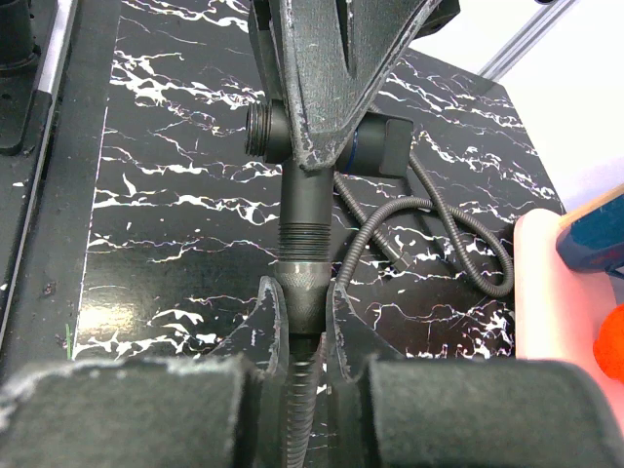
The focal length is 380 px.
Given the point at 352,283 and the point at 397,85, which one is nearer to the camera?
the point at 352,283

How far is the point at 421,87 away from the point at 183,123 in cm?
41.6

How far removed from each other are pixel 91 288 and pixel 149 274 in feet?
0.133

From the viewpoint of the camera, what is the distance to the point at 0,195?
27.2cm

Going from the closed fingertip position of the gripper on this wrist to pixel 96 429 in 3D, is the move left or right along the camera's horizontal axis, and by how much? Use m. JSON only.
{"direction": "left", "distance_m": 0.016}

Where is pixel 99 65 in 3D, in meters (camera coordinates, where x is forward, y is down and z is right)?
(0.366, -0.167, -0.209)

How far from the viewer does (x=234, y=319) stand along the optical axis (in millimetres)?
308

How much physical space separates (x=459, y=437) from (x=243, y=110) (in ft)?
1.412

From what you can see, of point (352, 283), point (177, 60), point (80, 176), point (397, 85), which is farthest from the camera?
point (397, 85)

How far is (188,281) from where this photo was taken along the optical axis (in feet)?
1.004

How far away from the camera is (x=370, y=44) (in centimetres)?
13.2

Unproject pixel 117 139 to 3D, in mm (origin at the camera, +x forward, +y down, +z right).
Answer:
(335, -87, -175)

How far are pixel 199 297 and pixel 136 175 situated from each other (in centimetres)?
12.1

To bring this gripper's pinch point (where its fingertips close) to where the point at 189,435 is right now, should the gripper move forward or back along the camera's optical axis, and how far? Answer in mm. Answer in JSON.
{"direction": "back", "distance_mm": 113}

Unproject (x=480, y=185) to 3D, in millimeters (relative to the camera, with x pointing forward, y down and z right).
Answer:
(567, -78, 245)

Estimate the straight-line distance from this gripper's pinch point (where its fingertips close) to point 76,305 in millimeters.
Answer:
203

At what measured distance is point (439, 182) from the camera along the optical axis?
0.523 metres

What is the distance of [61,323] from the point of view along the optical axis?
26.5 centimetres

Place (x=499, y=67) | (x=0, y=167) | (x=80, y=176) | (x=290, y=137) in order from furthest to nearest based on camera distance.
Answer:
1. (x=499, y=67)
2. (x=80, y=176)
3. (x=0, y=167)
4. (x=290, y=137)

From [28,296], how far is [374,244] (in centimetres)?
30.7

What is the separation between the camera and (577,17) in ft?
2.160

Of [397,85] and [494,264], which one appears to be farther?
[397,85]

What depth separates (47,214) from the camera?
29.7 cm

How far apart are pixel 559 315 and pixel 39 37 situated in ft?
2.043

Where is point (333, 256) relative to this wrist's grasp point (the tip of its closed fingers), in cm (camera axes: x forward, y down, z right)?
(23.3, -0.1, 2.0)

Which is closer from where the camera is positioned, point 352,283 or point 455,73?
point 352,283

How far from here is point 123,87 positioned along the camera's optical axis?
0.363 m
